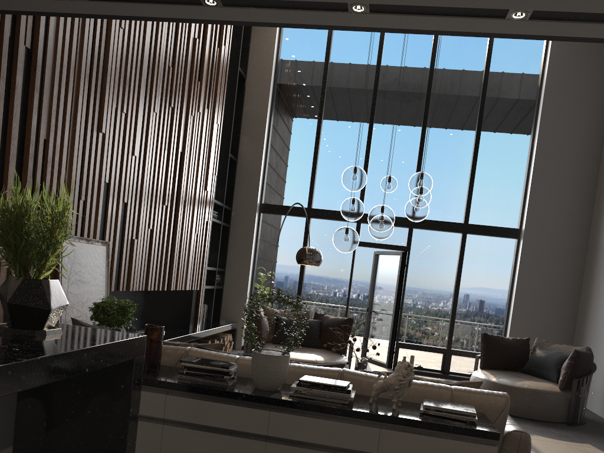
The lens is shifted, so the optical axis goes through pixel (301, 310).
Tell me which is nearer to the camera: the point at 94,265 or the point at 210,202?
the point at 94,265

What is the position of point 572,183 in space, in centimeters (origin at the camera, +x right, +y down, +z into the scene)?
(414, -194, 790)

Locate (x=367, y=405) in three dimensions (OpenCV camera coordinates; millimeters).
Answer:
(349, 508, 2764)

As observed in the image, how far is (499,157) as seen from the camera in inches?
327

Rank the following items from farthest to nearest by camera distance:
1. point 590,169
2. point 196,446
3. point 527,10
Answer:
point 590,169 > point 196,446 > point 527,10

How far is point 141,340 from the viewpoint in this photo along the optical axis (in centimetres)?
124

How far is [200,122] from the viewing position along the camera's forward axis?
6.39m

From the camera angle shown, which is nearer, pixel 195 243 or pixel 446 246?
pixel 195 243

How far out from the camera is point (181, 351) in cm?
323

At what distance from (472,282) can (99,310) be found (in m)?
6.75

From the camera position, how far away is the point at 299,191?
8.80 meters

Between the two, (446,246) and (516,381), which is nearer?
(516,381)

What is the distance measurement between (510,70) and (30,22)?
7.29 meters

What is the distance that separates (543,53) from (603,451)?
246 inches

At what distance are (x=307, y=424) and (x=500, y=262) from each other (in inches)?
262

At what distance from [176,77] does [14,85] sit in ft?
8.56

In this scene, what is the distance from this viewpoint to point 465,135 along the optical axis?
836 centimetres

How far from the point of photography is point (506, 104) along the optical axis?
8.24 metres

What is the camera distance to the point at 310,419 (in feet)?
8.76

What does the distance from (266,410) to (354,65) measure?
7522 millimetres

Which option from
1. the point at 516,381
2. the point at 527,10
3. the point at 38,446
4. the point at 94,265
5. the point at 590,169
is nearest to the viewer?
the point at 38,446

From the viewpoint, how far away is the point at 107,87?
4271mm

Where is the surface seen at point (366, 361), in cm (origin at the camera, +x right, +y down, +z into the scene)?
(62, 49, 497)
